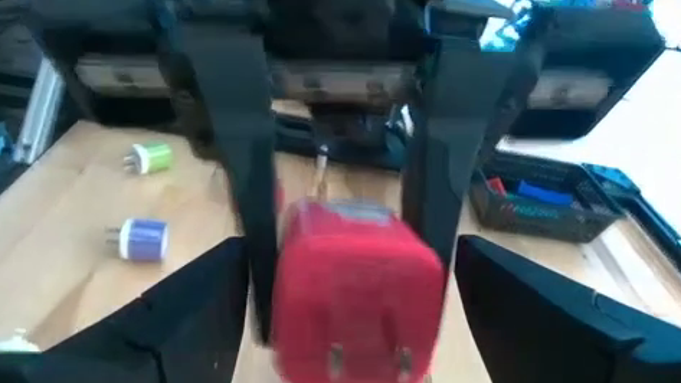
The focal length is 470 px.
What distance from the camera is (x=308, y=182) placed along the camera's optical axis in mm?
551

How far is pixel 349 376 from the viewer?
9.8 cm

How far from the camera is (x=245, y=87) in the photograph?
12.5cm

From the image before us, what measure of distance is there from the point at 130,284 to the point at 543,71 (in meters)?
0.350

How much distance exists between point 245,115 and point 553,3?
0.098m

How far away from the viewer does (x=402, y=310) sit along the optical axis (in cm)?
9.7

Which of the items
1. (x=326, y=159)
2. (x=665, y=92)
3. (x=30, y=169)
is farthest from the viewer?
(x=665, y=92)

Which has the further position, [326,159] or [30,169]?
[326,159]

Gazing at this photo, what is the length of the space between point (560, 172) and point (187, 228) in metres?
0.461

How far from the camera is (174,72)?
4.98 inches

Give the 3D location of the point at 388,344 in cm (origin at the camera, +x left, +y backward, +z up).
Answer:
(-1.0, -9.7, -3.1)

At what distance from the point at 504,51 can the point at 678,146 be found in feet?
12.455

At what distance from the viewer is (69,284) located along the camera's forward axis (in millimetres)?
365

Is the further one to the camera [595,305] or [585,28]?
[585,28]

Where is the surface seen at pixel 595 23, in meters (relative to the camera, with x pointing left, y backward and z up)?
(-0.074, -0.137, 0.049)

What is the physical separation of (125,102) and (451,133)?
109 mm

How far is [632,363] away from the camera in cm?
5.9

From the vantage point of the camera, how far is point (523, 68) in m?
0.132

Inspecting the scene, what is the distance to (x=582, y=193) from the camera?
0.594 m

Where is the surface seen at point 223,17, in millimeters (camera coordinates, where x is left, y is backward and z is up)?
(35, -138, 52)

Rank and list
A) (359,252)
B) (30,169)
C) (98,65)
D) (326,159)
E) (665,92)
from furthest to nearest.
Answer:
1. (665,92)
2. (326,159)
3. (30,169)
4. (98,65)
5. (359,252)

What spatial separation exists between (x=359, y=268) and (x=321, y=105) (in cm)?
8.3

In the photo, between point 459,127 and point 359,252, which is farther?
point 459,127
